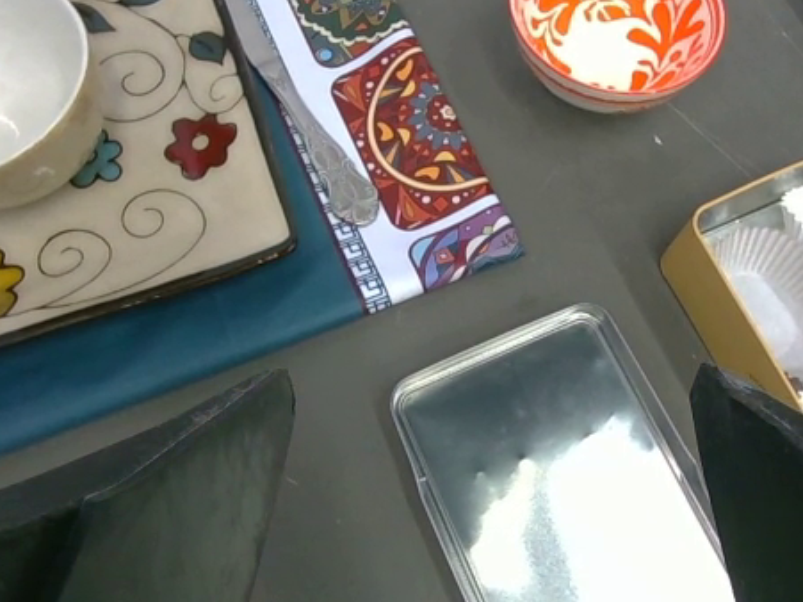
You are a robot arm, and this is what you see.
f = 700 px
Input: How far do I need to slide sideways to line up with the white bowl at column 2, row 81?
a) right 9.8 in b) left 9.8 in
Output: b
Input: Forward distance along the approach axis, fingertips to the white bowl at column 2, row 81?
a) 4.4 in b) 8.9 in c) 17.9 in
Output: b
